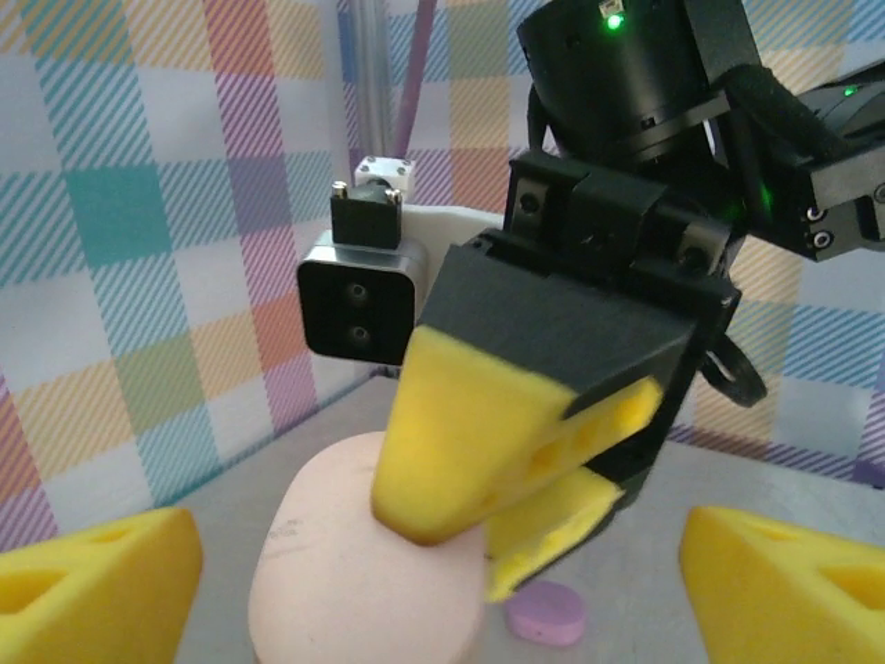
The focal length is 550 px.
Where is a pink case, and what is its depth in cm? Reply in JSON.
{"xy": [374, 567], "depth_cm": 9.4}
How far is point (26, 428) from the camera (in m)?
0.468
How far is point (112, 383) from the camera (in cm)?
52.9
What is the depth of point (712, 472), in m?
0.591
